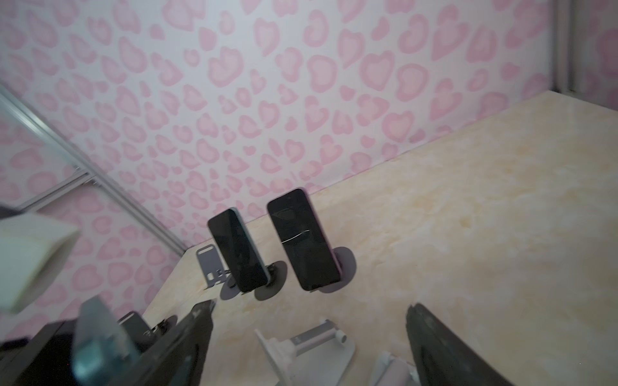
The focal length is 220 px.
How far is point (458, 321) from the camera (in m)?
0.238
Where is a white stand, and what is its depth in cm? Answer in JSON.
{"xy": [310, 359], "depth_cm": 29.4}
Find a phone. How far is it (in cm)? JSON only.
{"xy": [312, 258], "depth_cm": 32.8}
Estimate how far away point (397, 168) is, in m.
0.494
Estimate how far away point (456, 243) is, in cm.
30.1
